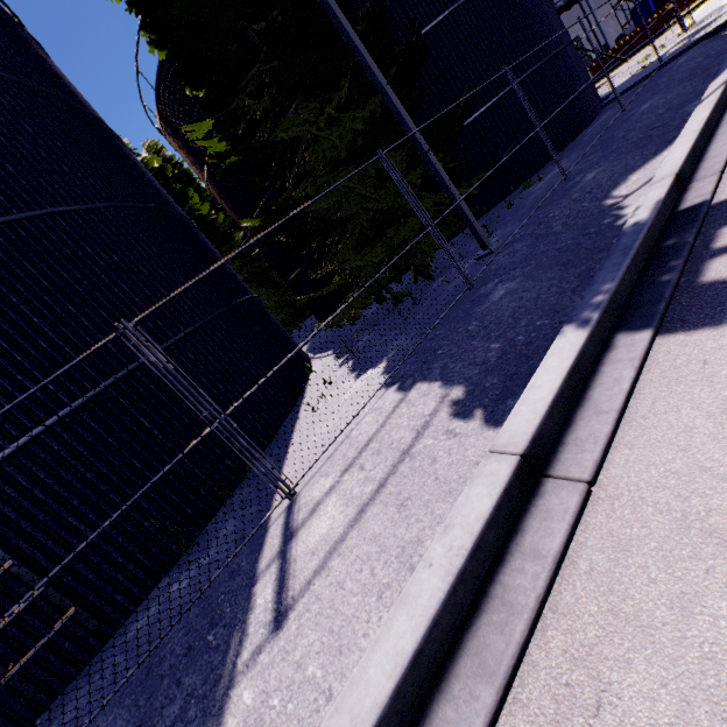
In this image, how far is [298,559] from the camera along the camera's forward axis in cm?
413

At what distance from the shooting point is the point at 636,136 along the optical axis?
8735mm

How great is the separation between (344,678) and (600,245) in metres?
6.58

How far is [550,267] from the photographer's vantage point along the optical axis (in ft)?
20.1

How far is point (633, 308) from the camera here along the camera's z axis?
3.69 meters

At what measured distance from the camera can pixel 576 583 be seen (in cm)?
214

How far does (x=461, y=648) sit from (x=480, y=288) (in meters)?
6.16

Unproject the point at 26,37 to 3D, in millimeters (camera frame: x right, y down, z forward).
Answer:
(-8713, -8415, 9553)

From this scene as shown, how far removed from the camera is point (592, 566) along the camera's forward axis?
2.15 metres

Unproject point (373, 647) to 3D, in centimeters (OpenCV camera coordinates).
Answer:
(6, 176, 232)

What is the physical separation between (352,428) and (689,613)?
4.44 metres

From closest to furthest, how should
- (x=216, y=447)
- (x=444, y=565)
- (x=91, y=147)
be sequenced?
1. (x=444, y=565)
2. (x=216, y=447)
3. (x=91, y=147)

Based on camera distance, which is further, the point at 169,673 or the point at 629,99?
the point at 629,99

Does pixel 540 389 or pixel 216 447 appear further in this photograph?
pixel 216 447

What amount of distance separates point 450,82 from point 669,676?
1577cm

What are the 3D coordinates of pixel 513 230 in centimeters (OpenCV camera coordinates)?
(371, -331, 923)

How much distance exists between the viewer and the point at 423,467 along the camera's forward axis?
419 centimetres

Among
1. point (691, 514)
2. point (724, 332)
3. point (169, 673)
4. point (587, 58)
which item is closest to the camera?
point (691, 514)

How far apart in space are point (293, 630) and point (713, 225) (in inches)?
235

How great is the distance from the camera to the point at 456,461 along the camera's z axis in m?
3.99

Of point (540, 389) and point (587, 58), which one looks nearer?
point (540, 389)

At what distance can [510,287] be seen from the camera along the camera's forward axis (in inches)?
248

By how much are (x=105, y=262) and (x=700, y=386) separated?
893 cm
